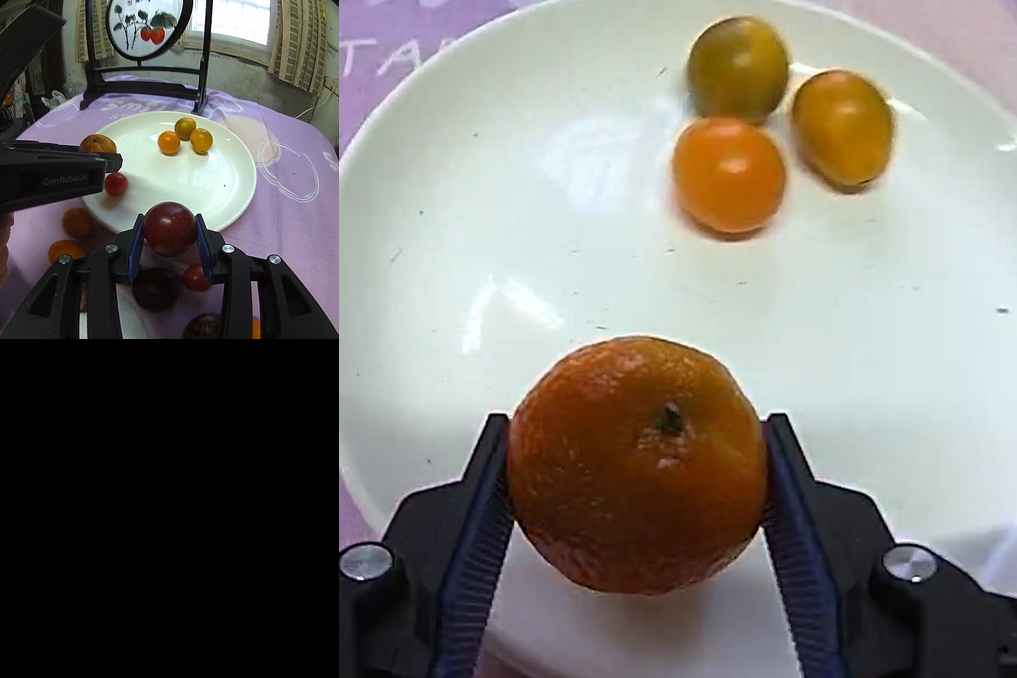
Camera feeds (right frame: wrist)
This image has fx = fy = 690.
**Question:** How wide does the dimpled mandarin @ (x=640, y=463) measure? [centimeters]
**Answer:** 4.2 cm

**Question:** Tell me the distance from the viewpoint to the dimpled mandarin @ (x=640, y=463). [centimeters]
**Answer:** 10.0 cm

